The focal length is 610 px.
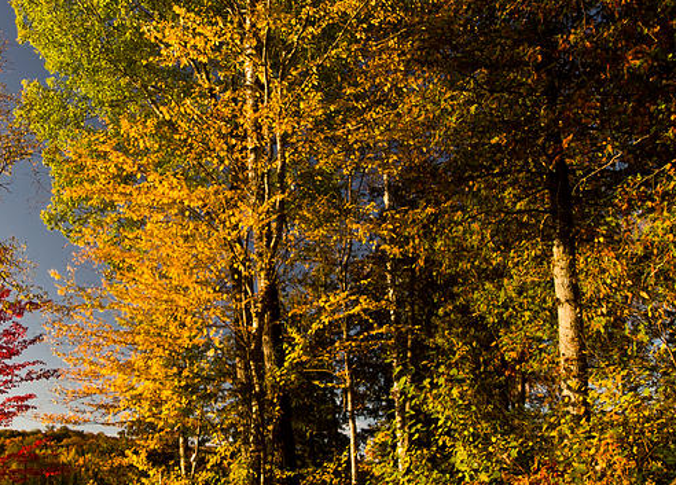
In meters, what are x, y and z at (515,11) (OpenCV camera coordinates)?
(3.01, -3.88, 10.55)

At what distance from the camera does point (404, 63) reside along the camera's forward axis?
1192cm

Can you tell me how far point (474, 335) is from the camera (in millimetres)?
17576

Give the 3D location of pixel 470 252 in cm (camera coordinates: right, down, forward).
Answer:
(309, 24, 1423)

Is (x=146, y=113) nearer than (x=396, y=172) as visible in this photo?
No

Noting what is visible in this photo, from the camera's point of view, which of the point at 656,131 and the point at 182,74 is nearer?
the point at 656,131

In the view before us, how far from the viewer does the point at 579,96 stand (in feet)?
25.3

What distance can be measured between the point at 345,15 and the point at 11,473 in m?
17.2

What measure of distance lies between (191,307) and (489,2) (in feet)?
25.9

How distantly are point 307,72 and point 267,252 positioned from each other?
5309mm

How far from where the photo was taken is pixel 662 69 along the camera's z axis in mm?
9449

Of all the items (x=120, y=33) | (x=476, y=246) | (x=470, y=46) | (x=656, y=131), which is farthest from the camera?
(x=120, y=33)

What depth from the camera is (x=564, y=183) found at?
36.4ft

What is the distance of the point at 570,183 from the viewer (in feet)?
38.2

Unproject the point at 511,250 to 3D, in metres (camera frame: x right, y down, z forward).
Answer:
(3.58, 0.19, 12.60)

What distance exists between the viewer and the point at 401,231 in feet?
40.5

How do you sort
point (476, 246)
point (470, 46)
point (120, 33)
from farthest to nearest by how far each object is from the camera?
point (120, 33)
point (476, 246)
point (470, 46)

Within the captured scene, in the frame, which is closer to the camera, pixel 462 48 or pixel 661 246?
pixel 661 246

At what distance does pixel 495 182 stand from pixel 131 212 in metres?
7.06

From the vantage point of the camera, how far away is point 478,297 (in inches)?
626

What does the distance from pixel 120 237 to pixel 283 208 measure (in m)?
4.14

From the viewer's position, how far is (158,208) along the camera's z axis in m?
12.3

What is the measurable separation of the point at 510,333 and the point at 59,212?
12540mm
